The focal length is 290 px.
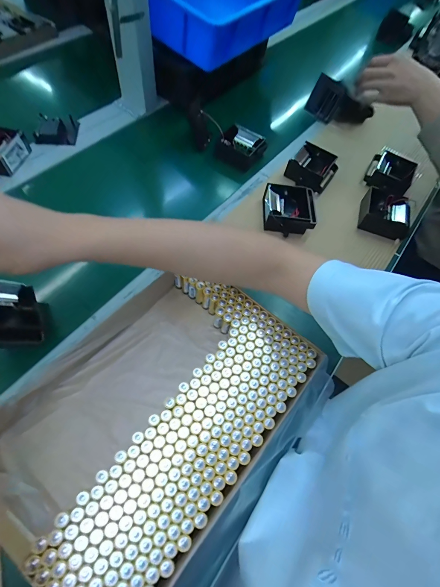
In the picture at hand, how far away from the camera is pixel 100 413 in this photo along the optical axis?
377 mm

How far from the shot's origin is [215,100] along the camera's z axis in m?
0.93

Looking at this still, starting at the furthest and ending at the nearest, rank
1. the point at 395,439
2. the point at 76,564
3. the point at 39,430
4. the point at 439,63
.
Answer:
the point at 439,63 → the point at 39,430 → the point at 76,564 → the point at 395,439

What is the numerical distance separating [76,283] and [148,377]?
208 mm

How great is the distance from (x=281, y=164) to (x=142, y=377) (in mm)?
517

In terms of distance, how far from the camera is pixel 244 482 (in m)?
0.32

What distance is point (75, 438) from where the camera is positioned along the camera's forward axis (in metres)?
0.36

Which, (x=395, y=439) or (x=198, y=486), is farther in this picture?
(x=198, y=486)

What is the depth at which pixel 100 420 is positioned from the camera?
0.37 m

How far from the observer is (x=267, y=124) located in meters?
1.02

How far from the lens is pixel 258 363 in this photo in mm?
383

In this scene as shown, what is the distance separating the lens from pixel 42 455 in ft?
1.14

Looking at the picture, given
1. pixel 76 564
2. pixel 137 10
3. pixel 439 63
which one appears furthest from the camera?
pixel 439 63

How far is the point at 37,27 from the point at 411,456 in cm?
122.5

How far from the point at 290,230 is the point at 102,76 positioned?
2.885ft

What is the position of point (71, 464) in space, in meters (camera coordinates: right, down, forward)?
(-0.178, 0.205, 0.346)

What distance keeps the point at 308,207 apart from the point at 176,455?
0.47m

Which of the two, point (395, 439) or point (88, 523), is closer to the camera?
point (395, 439)

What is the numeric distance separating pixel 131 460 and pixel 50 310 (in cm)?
28.6

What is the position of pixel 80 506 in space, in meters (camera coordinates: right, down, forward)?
(-0.140, 0.215, 0.289)

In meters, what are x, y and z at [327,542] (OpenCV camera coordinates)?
(0.092, 0.213, 0.239)

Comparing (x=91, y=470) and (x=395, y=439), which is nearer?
(x=395, y=439)

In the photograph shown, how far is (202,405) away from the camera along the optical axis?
35.0 cm
